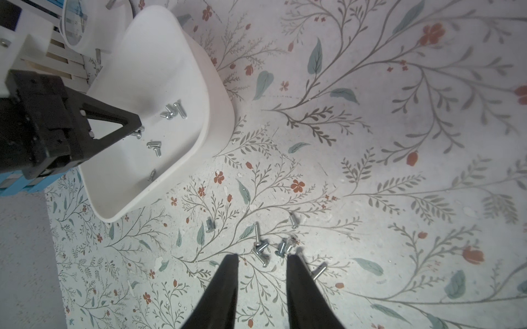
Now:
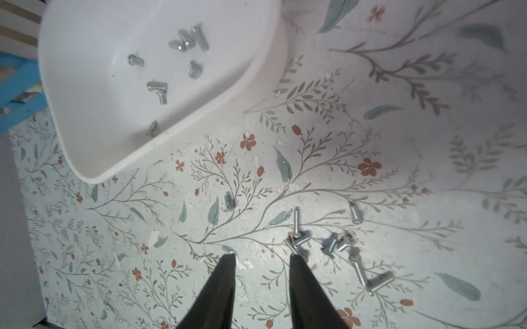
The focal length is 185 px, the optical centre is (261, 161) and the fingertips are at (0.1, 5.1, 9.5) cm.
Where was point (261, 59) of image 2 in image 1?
[207, 119]
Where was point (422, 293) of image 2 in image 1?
[347, 276]
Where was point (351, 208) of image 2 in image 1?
[290, 217]
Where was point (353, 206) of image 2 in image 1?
[292, 215]
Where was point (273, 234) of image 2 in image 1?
[244, 245]
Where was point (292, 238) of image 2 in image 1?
[255, 246]
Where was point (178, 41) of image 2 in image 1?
[166, 112]
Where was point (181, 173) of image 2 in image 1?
[175, 207]
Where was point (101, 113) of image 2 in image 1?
[115, 168]
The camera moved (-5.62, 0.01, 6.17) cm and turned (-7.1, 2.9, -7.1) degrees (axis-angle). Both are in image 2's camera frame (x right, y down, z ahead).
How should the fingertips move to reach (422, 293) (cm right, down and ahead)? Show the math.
In image 1: (347, 276)
Lens distortion: small
Corrected for the turn = (347, 276) rotated by (7.1, -2.9, 7.1) degrees = (318, 253)
Parallax in x = 318 - 422 = -104 px
Pixels from centre = 318 - 261 = 57 px
Depth = (focal length * move right - pixels from centre * move ahead) / parallax = (185 * (-5.62) - 57 * 6.17) / (-104) = (-1039.7 - 351.69) / (-104) = -1391.39 / (-104) = 13.4 cm
Right of the camera: about 11.7 cm
Down from the camera: about 9.0 cm
From the fingertips = (right, down, depth) - fingertips = (11.7, 9.0, 13.4) - (0.1, 5.1, 9.5) = (11.6, 3.9, 3.9) cm
Between the fingers? no
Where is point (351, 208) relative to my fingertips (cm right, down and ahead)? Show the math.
In image 1: (290, 217)
Lens distortion: small
Corrected for the turn = (290, 217) rotated by (7.1, -2.9, 7.1) degrees = (274, 195)
Parallax in x = 274 - 351 = -77 px
Pixels from centre = 274 - 261 = 13 px
Depth = (focal length * move right - pixels from centre * move ahead) / parallax = (185 * (-5.62) - 13 * 6.17) / (-77) = (-1039.7 - 80.21) / (-77) = -1119.91 / (-77) = 14.5 cm
Right of the camera: about 7.1 cm
Down from the camera: about 3.5 cm
From the fingertips = (right, down, depth) - fingertips = (7.1, 3.5, 14.5) - (0.1, 5.1, 9.5) = (7.0, -1.6, 5.0) cm
Between the fingers? no
